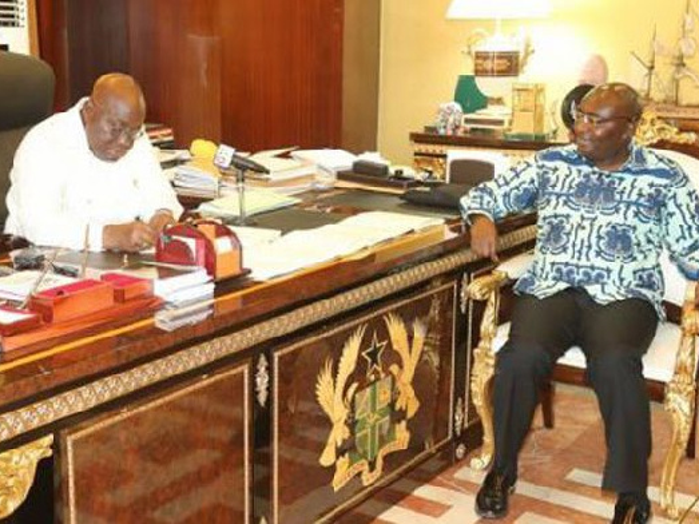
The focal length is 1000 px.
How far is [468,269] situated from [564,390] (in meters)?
1.00

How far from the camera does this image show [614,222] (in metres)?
2.51

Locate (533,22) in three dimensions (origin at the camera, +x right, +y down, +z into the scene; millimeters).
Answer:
(761, -990, 4145)

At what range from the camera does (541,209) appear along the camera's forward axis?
262 centimetres

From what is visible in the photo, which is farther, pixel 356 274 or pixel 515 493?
pixel 515 493

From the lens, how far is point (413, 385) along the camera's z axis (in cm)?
250

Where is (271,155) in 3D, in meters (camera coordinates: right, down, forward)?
(-0.25, -0.35, 3.26)

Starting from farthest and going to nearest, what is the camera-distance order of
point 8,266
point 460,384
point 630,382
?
point 460,384 → point 630,382 → point 8,266

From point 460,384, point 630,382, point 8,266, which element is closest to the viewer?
point 8,266

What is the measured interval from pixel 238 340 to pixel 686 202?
49.5 inches

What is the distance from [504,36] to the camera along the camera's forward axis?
4.08 m

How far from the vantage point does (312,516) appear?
2183 mm

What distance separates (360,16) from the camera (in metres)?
4.40

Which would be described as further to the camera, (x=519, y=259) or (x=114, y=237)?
(x=519, y=259)

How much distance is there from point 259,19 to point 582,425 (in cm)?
223

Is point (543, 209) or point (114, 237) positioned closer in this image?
point (114, 237)

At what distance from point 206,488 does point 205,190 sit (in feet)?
4.01

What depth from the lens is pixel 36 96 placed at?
2.88 m

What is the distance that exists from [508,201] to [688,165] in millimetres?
558

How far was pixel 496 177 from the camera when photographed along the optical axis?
2.72 meters

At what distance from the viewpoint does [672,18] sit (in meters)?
3.88

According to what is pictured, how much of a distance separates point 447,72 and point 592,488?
89.1 inches

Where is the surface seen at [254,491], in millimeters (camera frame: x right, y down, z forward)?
(-188, 453, 1978)
